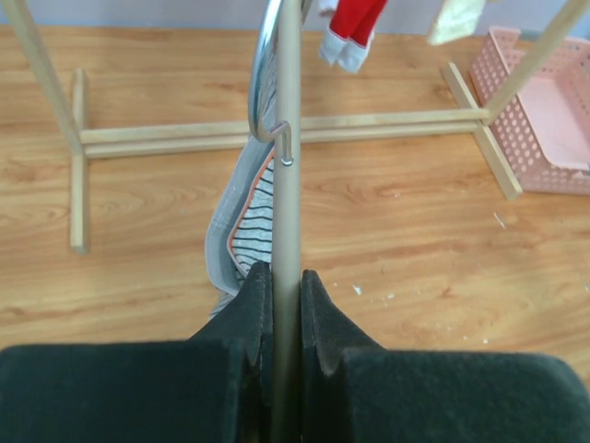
Weighing pixel x=131, y=240 against pixel x=110, y=100 for camera distance, the nearer is pixel x=131, y=240.
The camera is separated from pixel x=480, y=309 by 19.6 inches.
From pixel x=241, y=307 to pixel x=110, y=100 it is 21.5 inches.
